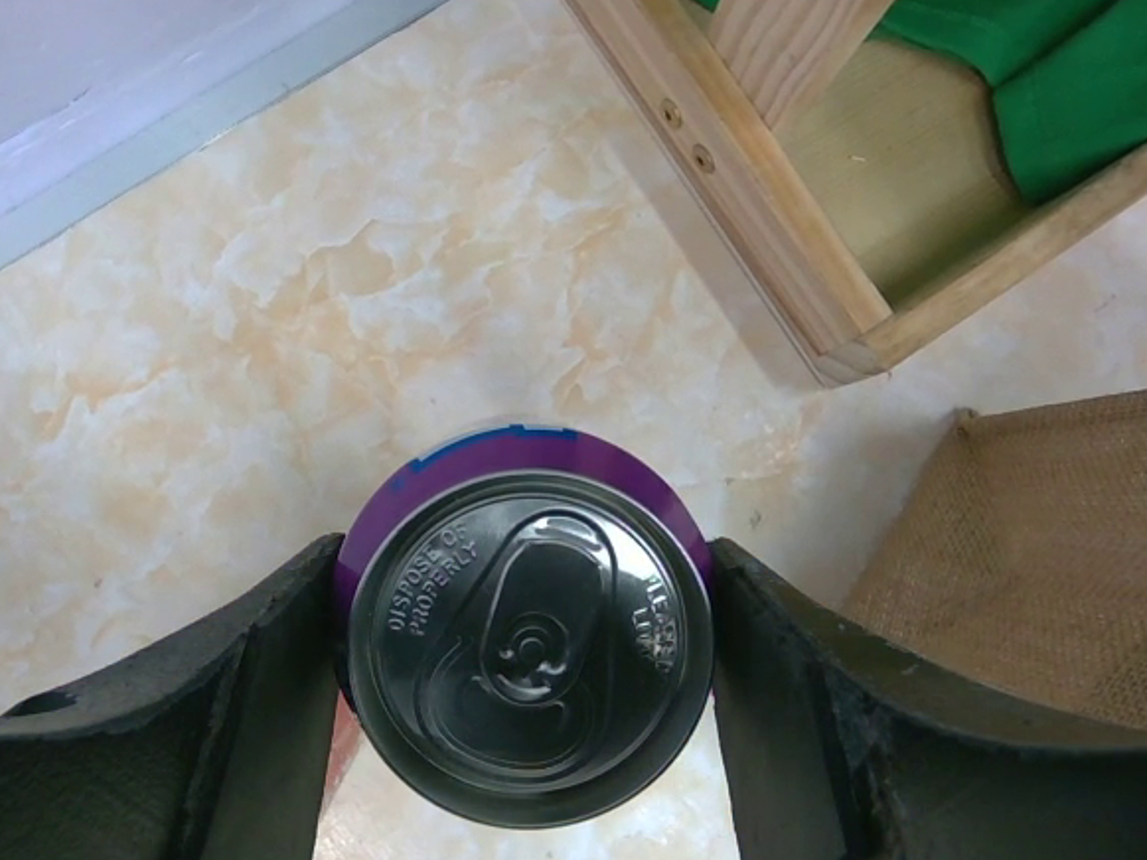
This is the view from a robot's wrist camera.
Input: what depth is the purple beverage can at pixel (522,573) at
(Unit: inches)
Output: Estimated at 4 inches.
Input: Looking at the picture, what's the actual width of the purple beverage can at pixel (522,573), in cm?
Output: I'd put it at 5 centimetres.
